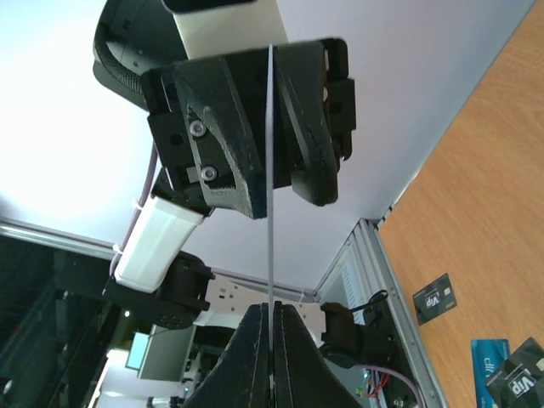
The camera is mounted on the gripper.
Prompt: depth of the spot at pixel (473,249)
Response: 0.47 m

Prompt: Which is further off, the spot at pixel (154,36) or the spot at pixel (33,342)?
Response: the spot at pixel (33,342)

Prompt: Report the depth value at the spot at pixel (354,363).
Response: 0.54 m

